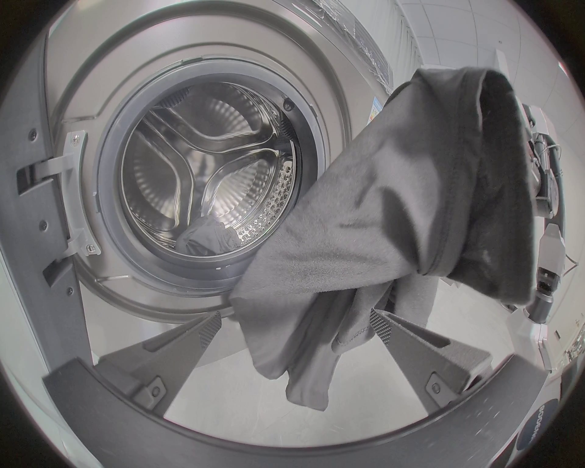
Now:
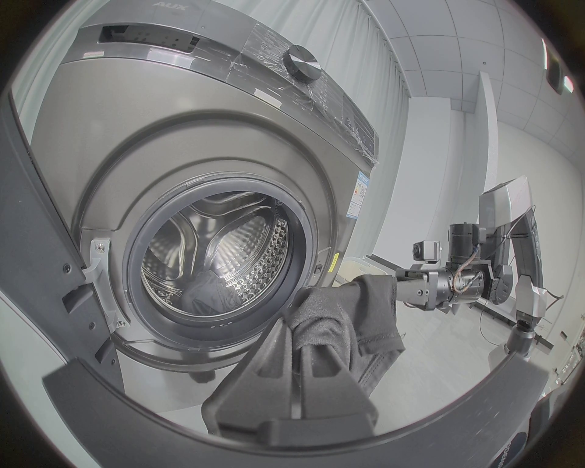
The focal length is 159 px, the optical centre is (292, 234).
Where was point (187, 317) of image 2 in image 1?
[176, 255]
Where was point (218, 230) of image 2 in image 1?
[216, 170]
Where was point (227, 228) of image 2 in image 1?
[226, 168]
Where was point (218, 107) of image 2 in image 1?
[224, 0]
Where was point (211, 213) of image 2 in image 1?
[209, 149]
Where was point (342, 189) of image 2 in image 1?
[357, 109]
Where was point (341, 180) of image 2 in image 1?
[356, 98]
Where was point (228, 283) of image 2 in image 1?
[227, 228]
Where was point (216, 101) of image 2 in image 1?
out of view
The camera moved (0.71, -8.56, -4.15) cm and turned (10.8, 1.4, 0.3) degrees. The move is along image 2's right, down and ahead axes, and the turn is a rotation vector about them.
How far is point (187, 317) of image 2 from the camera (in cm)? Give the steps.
In image 1: (176, 255)
Lens distortion: too large to triangulate
Depth by eye ≈ 25.8 cm
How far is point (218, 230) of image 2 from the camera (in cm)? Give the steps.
In image 1: (216, 170)
Lens distortion: too large to triangulate
Depth by eye ≈ 45.9 cm
